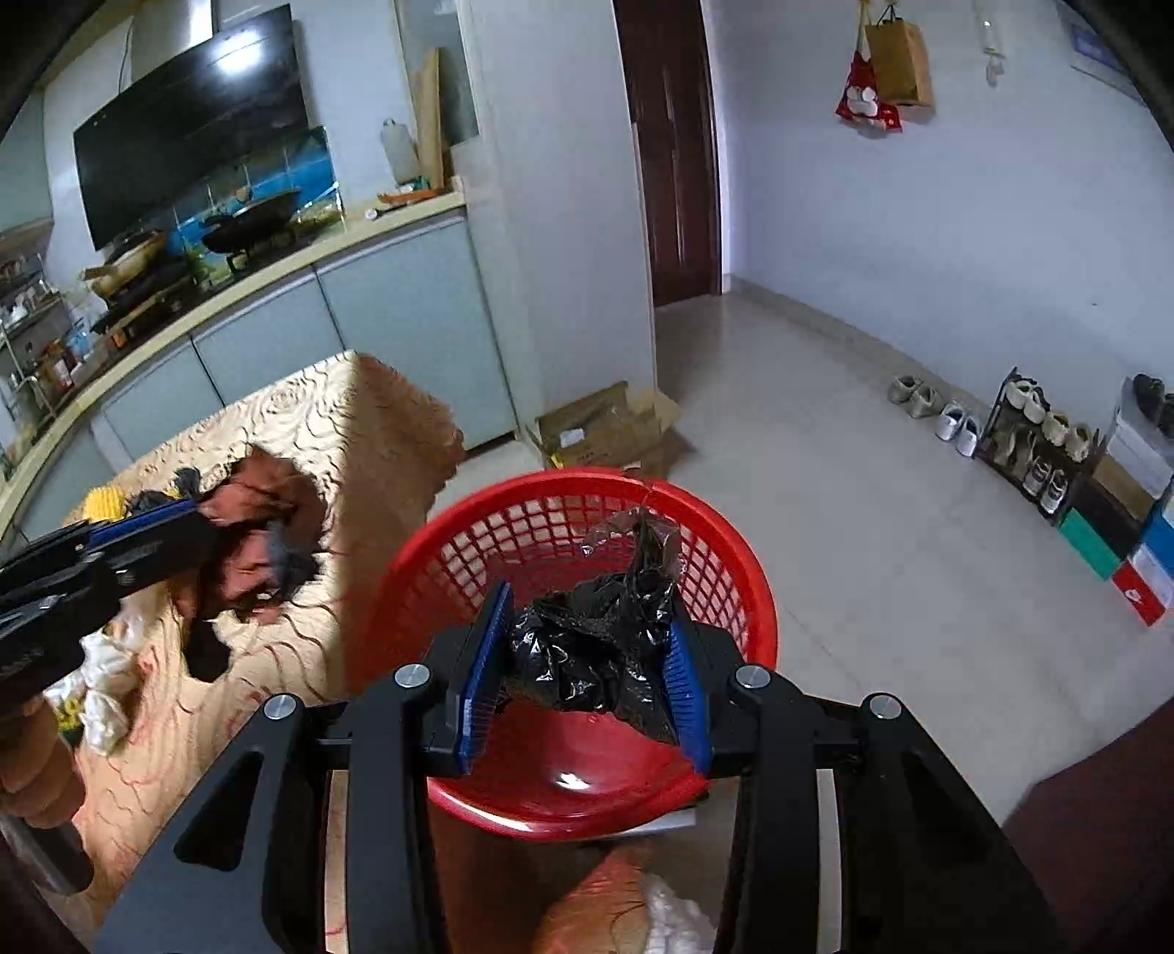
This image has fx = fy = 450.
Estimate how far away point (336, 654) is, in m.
0.20
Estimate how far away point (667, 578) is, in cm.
10.2
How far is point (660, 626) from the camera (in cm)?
9.7
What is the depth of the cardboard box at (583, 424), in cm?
106.0
